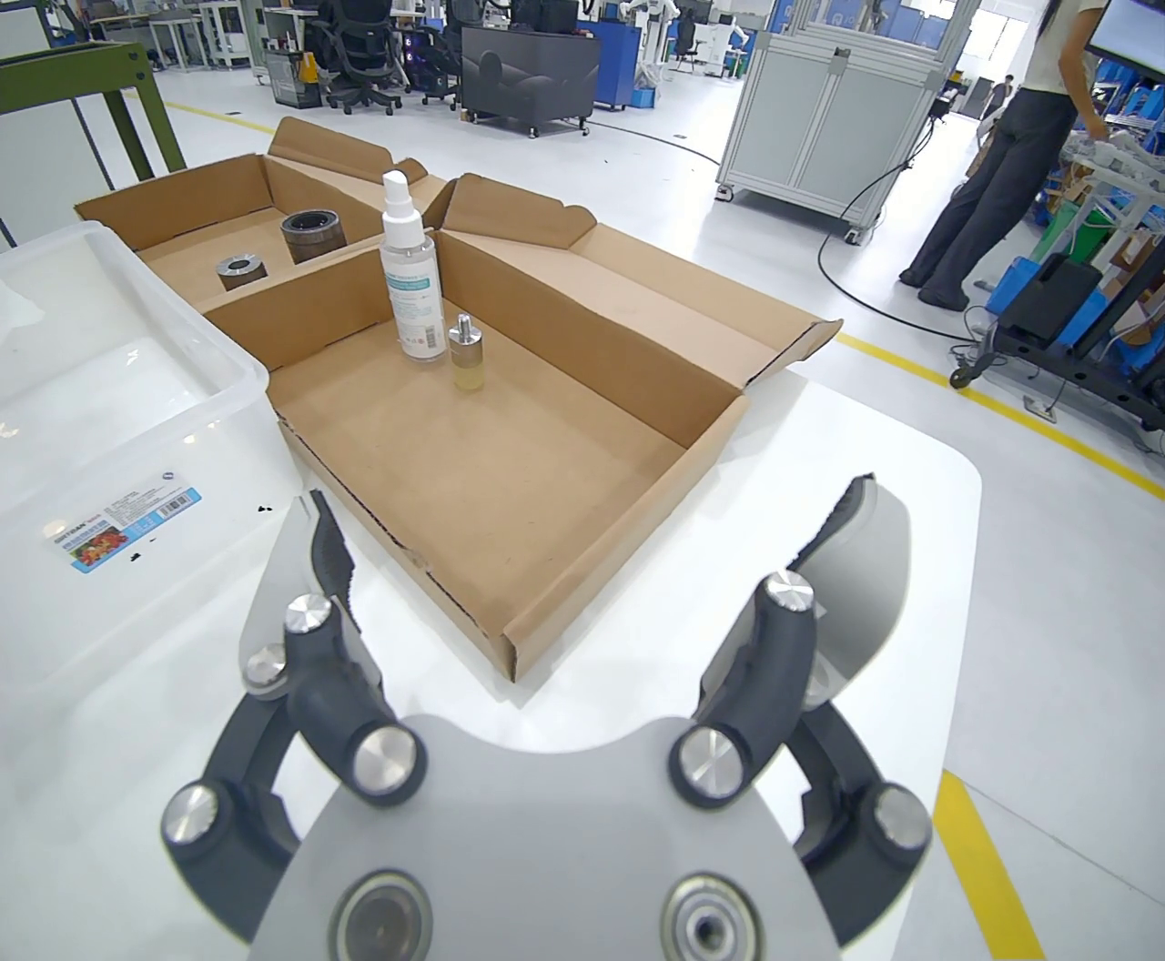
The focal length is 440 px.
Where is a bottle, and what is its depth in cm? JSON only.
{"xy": [410, 272], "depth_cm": 31.8}
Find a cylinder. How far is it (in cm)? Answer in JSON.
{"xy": [315, 234], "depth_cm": 37.5}
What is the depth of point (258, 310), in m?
0.323
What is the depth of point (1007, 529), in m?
1.097
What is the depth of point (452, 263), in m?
0.412
